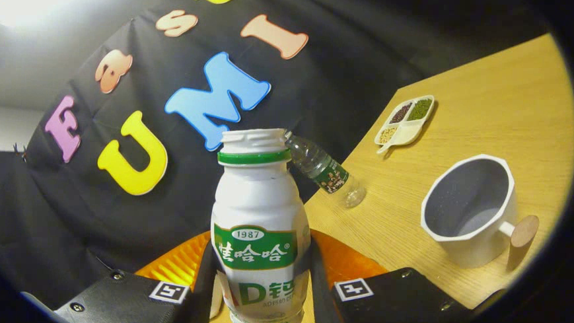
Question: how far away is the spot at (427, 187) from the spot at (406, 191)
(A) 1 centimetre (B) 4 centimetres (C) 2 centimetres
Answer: B

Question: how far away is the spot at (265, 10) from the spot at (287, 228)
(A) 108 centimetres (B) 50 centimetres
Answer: A

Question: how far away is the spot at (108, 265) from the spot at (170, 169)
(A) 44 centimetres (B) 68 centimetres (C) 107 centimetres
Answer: B

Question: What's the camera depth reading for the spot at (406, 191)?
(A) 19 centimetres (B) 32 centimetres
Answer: B

